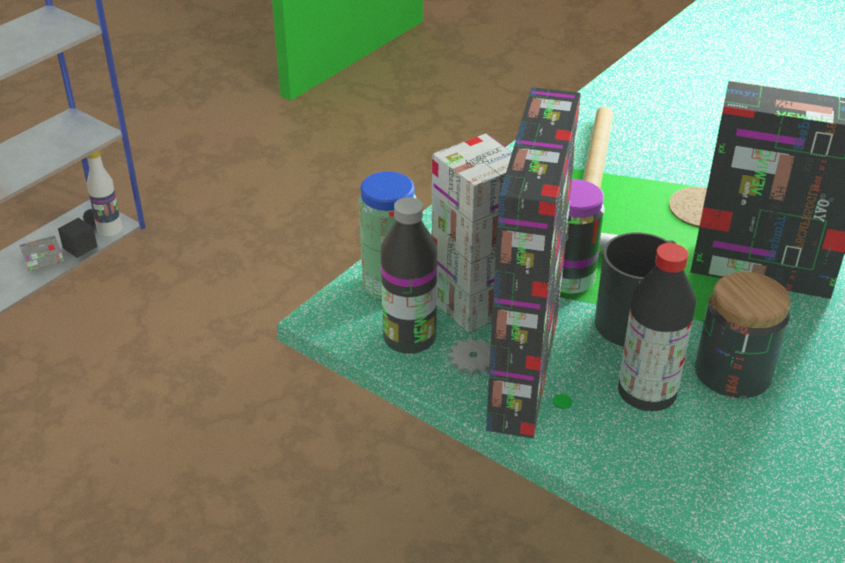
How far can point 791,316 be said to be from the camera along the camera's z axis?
1304mm

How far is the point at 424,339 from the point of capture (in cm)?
124.7

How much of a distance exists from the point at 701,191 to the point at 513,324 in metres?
0.538

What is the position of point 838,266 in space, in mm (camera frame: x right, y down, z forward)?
(479, -18, 1295)

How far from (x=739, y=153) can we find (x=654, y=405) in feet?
0.985

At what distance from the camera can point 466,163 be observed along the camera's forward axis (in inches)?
46.49

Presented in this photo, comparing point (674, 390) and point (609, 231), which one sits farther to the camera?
point (609, 231)

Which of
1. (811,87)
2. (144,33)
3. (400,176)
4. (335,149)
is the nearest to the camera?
(400,176)

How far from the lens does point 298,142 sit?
3076 mm

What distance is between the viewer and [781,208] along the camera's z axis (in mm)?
1272

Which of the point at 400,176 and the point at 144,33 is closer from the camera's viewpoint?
the point at 400,176

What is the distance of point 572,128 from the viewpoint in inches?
41.67

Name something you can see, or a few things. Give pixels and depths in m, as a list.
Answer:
- bottle (408, 281): 1.186 m
- coin (562, 401): 1.194 m

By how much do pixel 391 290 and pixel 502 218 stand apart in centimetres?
24.8

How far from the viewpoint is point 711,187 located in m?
1.282

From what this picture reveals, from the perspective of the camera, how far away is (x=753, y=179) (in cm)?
125.9

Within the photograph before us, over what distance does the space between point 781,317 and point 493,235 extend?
1.010 ft

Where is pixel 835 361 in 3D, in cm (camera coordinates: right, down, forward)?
(45.8, 8.8, 124.6)
